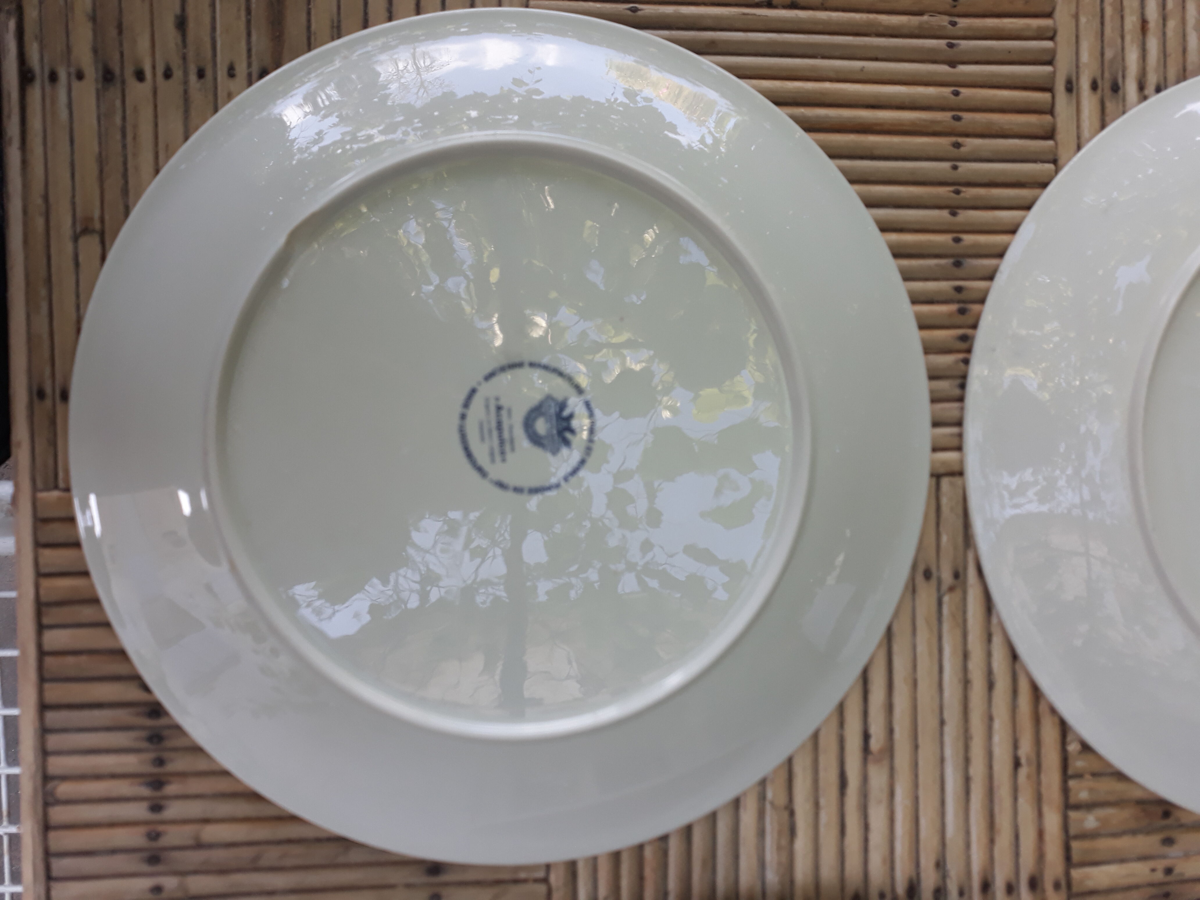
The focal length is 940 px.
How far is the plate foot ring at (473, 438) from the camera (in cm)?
26.7
